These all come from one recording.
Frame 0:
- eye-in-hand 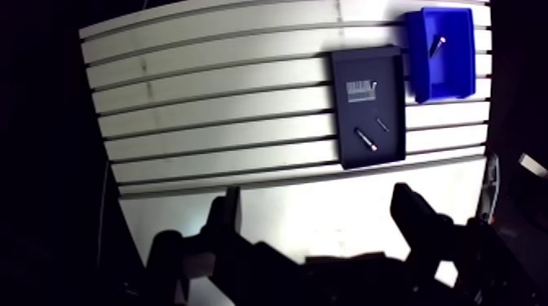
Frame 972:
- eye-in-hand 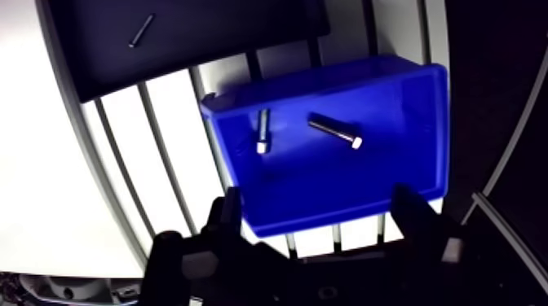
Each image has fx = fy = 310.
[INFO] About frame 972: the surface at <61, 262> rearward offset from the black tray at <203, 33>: 11.7 centimeters
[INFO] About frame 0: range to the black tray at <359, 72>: 50.6 centimeters
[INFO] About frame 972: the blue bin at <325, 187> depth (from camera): 25.2 centimeters
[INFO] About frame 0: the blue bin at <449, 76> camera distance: 50.2 centimeters
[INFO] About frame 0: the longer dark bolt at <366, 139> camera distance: 54.0 centimeters
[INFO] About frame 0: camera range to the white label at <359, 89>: 51.7 centimeters
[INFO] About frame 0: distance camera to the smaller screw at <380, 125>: 53.9 centimeters
